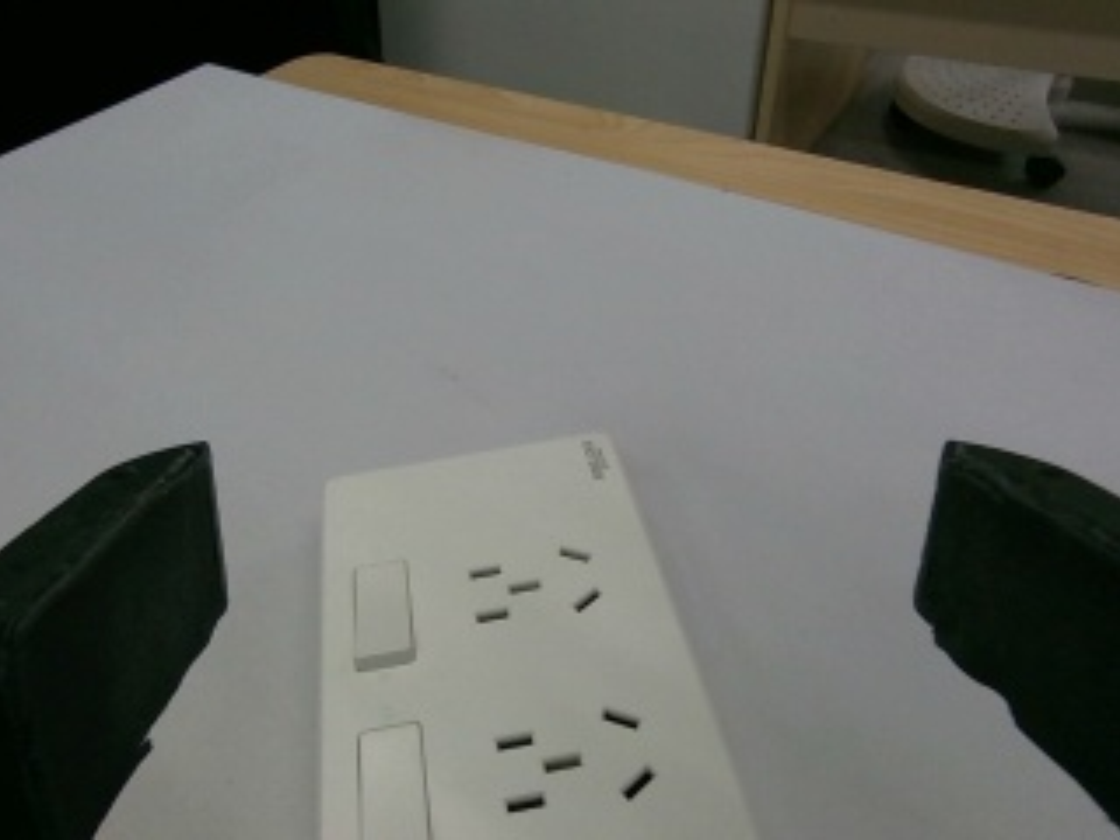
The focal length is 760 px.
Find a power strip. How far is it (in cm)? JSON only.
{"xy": [523, 719], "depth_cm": 16.4}
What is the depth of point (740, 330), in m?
0.289
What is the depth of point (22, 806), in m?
0.061
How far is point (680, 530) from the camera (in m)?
0.226
